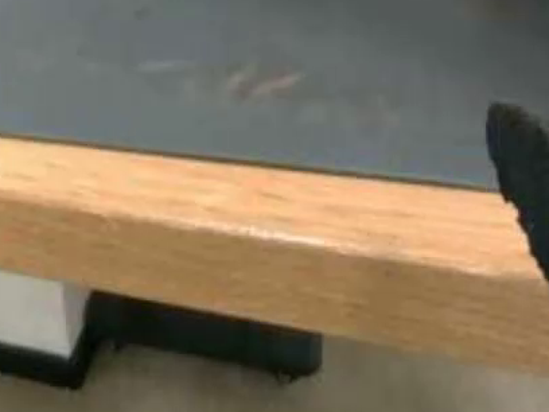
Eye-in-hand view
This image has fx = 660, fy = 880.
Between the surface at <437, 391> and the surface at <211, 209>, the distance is 1195 millimetres.
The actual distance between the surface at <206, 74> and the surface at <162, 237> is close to 74 millimetres.
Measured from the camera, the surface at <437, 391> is 1312 millimetres away.
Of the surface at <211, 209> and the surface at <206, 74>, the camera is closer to the surface at <211, 209>.
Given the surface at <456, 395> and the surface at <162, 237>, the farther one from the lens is the surface at <456, 395>.
